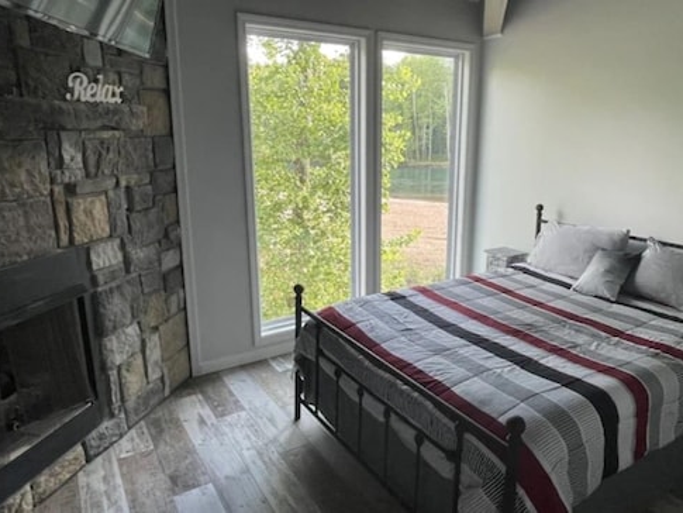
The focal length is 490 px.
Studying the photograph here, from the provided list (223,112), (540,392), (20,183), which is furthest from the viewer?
(223,112)

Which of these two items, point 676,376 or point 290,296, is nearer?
point 676,376

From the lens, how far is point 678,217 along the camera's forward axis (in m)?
2.92

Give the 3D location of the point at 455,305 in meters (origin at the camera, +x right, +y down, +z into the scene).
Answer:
(0.64, 0.27, 2.69)

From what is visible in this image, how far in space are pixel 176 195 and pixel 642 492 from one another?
9.35 ft

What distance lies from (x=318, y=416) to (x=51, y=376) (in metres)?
1.32

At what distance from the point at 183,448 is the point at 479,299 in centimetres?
180

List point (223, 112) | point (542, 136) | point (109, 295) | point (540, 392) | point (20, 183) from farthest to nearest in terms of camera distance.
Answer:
point (542, 136) → point (223, 112) → point (109, 295) → point (20, 183) → point (540, 392)

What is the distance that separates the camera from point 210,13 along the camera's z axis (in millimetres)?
2939

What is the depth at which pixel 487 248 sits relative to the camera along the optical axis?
4.26 m

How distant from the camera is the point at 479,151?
4.22 m

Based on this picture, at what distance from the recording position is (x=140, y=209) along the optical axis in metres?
2.79

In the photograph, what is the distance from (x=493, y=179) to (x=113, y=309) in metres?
3.08

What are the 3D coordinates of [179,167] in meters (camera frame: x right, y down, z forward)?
(-0.98, -0.54, 3.03)

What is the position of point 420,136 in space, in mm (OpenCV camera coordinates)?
(673, -1020, 4094)

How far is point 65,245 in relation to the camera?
2323 mm

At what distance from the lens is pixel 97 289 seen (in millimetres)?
2526

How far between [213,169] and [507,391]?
224 cm

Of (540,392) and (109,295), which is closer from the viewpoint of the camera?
(540,392)

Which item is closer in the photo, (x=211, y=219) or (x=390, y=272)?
(x=211, y=219)

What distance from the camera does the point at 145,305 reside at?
2.87 meters

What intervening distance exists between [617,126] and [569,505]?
8.49ft

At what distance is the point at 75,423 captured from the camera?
7.92ft
